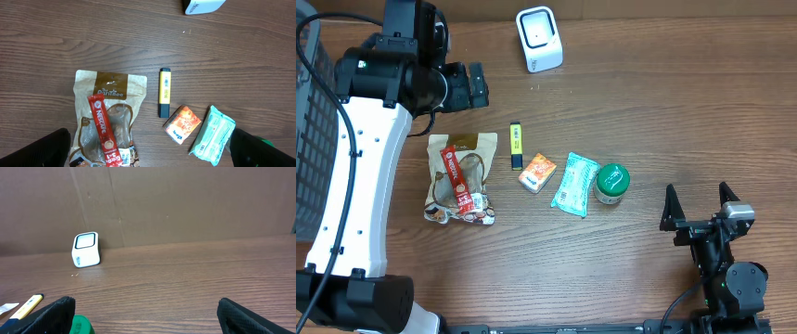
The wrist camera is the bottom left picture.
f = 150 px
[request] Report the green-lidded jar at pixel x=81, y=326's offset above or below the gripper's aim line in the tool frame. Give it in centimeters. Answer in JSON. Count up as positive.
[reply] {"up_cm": -11.2}
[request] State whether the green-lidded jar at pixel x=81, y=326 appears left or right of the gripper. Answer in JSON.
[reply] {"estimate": "left"}
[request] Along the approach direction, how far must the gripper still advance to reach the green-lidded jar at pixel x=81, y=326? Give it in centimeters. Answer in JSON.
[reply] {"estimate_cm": 7.2}
